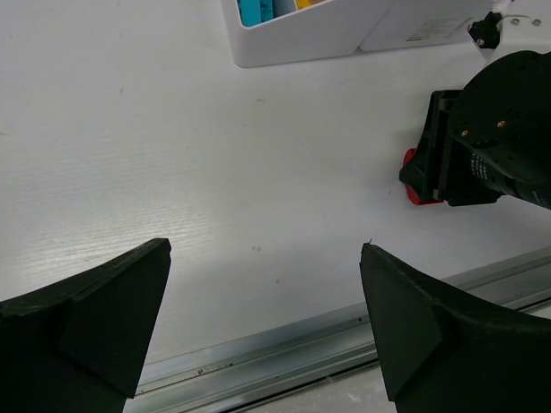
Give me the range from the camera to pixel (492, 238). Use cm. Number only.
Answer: 41.7
